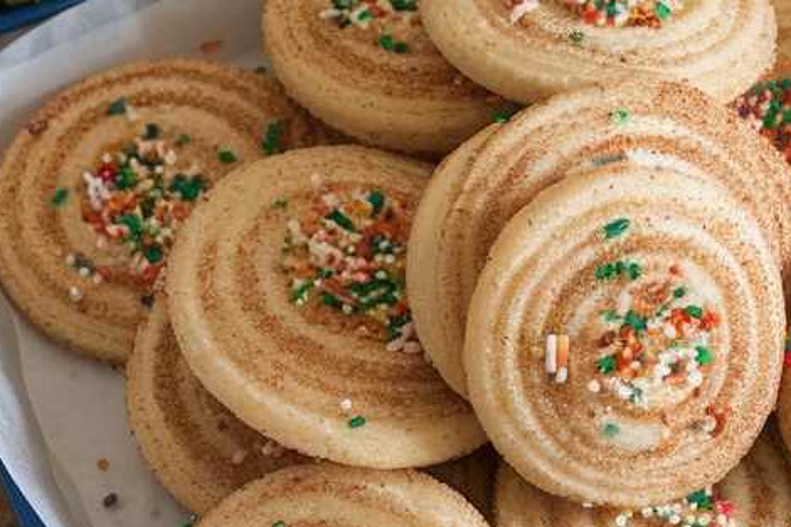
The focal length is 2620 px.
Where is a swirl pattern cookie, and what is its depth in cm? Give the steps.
Location: (564, 152)
Endpoints: (419, 239), (751, 138)
Size in pixels = sqrt((751 - 419)**2 + (239 - 138)**2) = 347 px
Actual size ~ 7.0 cm
Depth = focal length * actual size / size in pixels = 2620 * 7.0 / 347 = 52.9 cm
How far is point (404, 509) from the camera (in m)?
0.530
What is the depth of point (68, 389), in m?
0.564
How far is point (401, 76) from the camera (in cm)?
55.6
